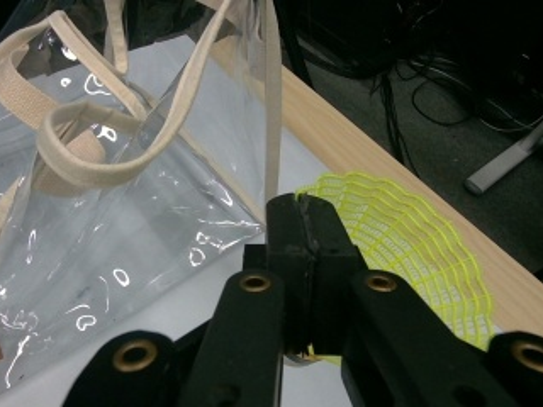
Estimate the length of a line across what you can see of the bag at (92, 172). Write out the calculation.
True size ≈ 22.1 cm
Edges: (7, 34), (164, 288)
Size in pixels = sqrt((164 - 7)^2 + (288 - 34)^2) = 299 px
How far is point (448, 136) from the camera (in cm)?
143.4
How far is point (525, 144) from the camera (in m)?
1.39
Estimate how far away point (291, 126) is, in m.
0.45
